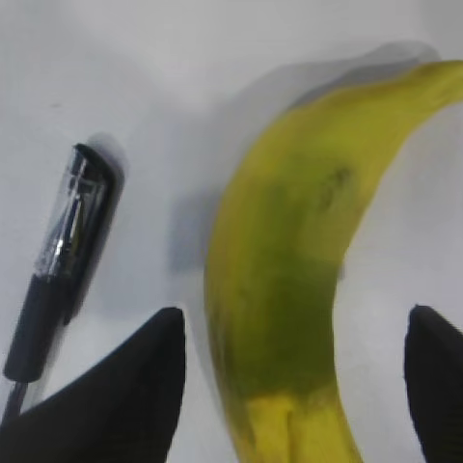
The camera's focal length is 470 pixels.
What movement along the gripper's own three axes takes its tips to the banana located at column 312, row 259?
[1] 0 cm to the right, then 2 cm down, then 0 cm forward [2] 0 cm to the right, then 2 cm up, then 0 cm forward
[2]
